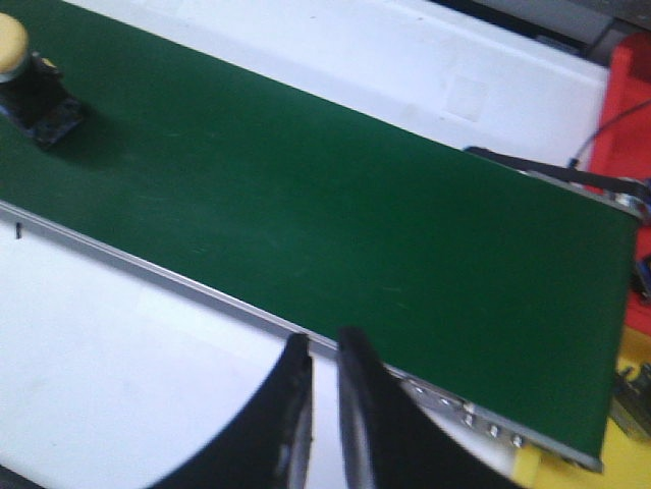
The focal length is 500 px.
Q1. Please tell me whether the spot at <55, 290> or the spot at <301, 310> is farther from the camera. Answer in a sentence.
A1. The spot at <55, 290> is further.

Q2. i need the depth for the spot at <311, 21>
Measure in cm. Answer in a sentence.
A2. I'd estimate 44.7 centimeters.

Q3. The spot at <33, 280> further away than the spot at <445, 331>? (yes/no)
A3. yes

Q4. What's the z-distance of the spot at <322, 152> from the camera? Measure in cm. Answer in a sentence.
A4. The spot at <322, 152> sits about 32.4 centimeters away.

